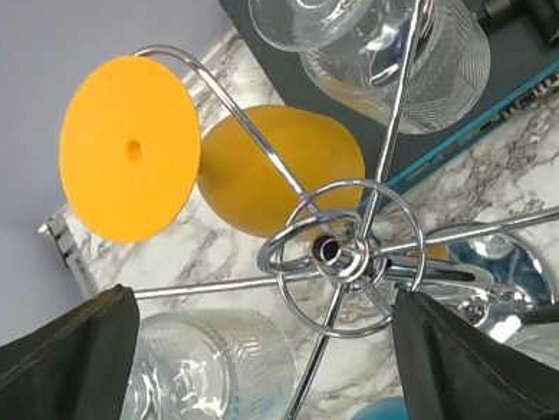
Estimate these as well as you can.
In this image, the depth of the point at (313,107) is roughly 54 cm.
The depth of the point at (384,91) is 23 cm.
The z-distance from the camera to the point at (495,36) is 47 cm.
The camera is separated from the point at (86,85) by 24 cm.
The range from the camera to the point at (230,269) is 59 cm.
